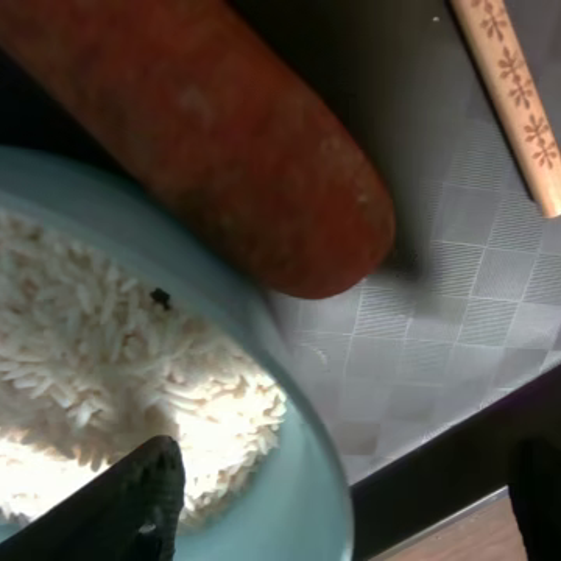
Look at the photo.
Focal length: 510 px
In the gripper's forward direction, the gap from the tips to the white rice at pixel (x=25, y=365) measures 6 mm.
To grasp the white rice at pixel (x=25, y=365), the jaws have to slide left.
